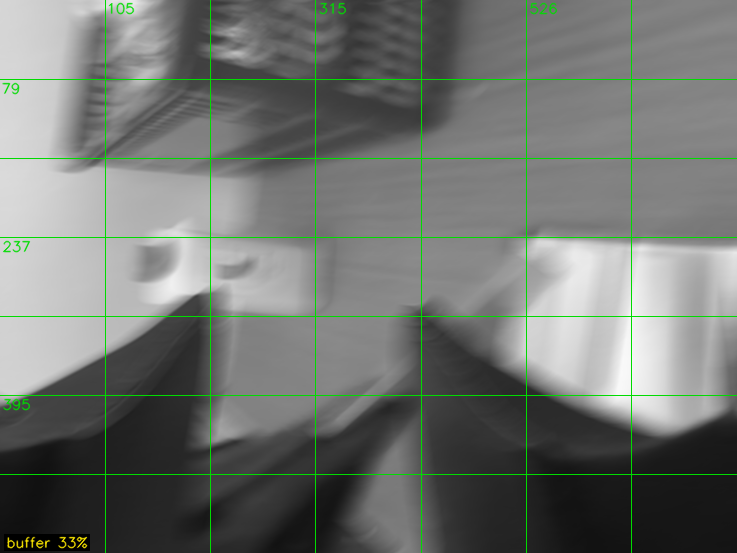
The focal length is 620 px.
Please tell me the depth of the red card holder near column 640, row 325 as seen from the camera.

Approx. 34.6 cm.

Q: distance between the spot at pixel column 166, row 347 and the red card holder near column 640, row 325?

Approx. 30.1 cm.

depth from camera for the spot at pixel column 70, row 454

Approx. 6.2 cm.

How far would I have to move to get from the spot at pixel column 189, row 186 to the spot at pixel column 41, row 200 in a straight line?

Approx. 19.6 cm.

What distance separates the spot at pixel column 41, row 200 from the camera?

Approx. 75.7 cm.

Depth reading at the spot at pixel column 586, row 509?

Approx. 5.6 cm.

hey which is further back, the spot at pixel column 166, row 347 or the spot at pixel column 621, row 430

The spot at pixel column 166, row 347.

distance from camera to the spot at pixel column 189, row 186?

Approx. 85.7 cm.

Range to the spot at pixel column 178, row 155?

Approx. 64.5 cm.

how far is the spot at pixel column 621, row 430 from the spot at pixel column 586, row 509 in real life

Approx. 2.4 cm.

